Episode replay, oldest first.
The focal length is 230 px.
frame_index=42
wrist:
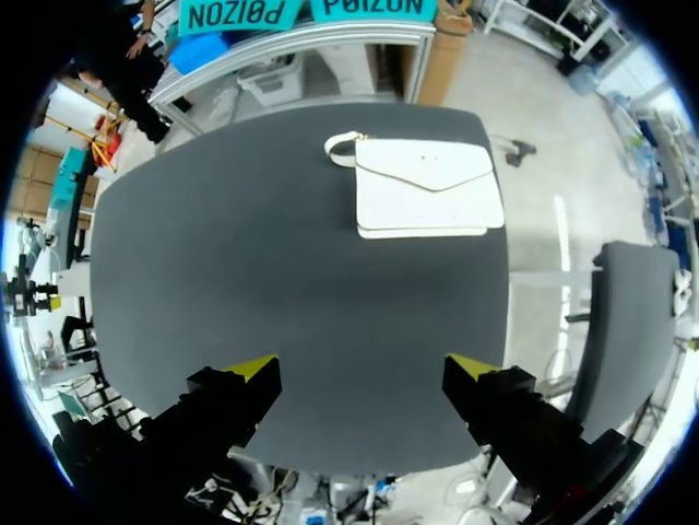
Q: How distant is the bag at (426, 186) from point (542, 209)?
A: Roughly 129.3 cm.
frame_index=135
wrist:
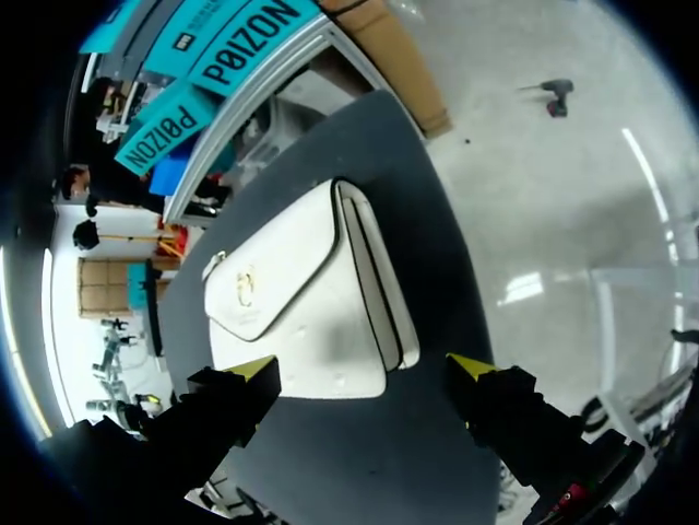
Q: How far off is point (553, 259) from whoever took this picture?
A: Looks like 64.0 cm.
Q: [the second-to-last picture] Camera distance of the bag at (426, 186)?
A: It's roughly 26.2 cm from the lens.
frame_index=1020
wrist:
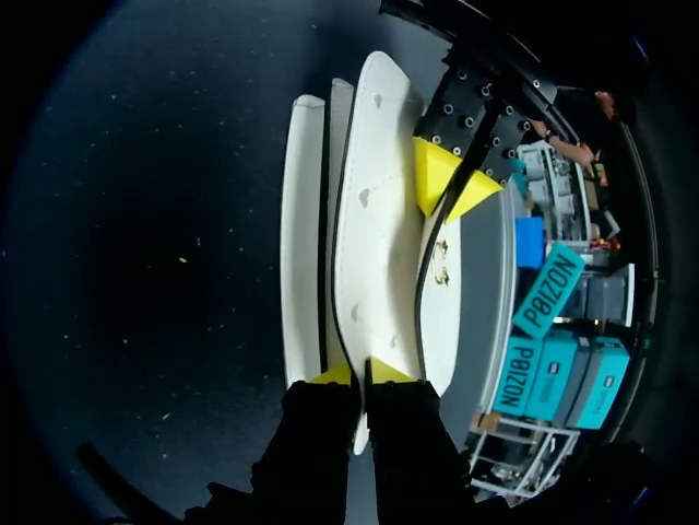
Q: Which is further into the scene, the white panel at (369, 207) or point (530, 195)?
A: Point (530, 195) is more distant.
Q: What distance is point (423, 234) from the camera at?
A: Roughly 13.2 cm.
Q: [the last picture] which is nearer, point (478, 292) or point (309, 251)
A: Point (309, 251).
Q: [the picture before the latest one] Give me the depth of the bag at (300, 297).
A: About 13.3 cm from the camera.
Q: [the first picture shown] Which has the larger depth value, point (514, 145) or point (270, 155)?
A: That would be point (514, 145).
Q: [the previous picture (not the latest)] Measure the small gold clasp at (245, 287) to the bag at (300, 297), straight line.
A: Around 5.8 cm.
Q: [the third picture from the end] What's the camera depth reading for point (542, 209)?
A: Roughly 103.9 cm from the viewpoint.
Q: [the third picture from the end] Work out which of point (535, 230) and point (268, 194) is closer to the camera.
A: The closer one is point (268, 194).
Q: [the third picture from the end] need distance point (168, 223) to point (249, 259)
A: I get 23.9 cm.
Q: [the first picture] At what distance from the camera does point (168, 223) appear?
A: Roughly 34.5 cm from the viewpoint.
